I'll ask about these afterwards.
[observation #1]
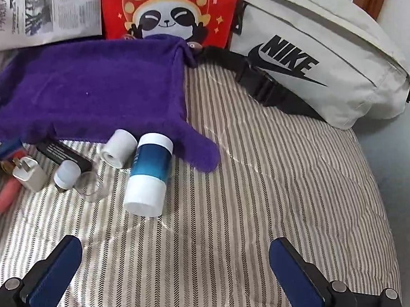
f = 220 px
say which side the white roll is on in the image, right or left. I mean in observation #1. left
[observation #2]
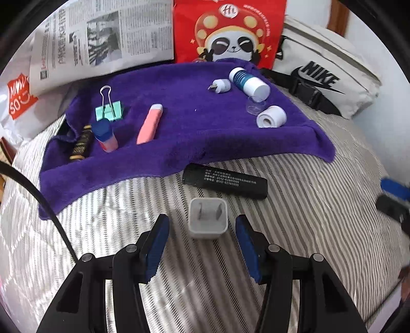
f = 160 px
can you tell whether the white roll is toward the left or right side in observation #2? right
